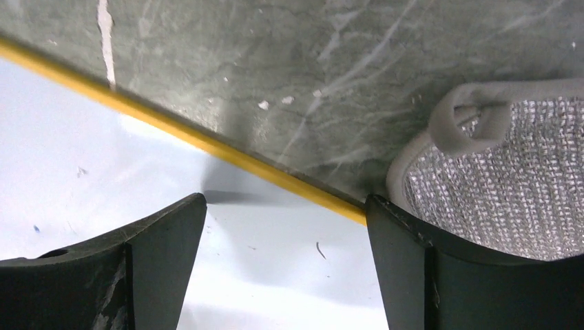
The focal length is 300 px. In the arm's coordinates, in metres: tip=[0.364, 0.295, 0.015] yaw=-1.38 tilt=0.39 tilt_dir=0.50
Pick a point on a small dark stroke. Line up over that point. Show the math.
Small dark stroke: at (319, 250)
Where the gripper would land: (287, 196)
Error right in the image ≈ 0.017 m
Error up in the image ≈ -0.037 m
Image right, in the arm's axes = (cos(yaw), sin(yaw)) = (cos(-1.38), sin(-1.38)) = (0.190, -0.982)
Image up, in the arm's axes = (-sin(yaw), cos(yaw)) = (0.982, 0.190)
Move = error right × image right + error up × image up = 0.017 × (0.190, -0.982) + (-0.037) × (0.982, 0.190) = (-0.033, -0.024) m
Target = tip + move = (0.364, 0.295) + (-0.033, -0.024) = (0.331, 0.271) m
Distance to move = √((-0.033)² + (-0.024)²) = 0.041 m
Lined up before the move (within 0.02 m)? 0.041 ≥ 0.02, so no
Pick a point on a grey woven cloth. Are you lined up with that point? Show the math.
Grey woven cloth: at (496, 179)
Where the gripper would land: (287, 196)
Error right in the image ≈ 0.096 m
Error up in the image ≈ 0.017 m
Image right, in the arm's axes = (cos(yaw), sin(yaw)) = (cos(-1.38), sin(-1.38)) = (0.190, -0.982)
Image up, in the arm's axes = (-sin(yaw), cos(yaw)) = (0.982, 0.190)
Move = error right × image right + error up × image up = 0.096 × (0.190, -0.982) + 0.017 × (0.982, 0.190) = (0.035, -0.091) m
Target = tip + move = (0.364, 0.295) + (0.035, -0.091) = (0.399, 0.204) m
Distance to move = √(0.035² + (-0.091)²) = 0.097 m
Lined up (within 0.02 m)? 0.097 ≥ 0.02, so no
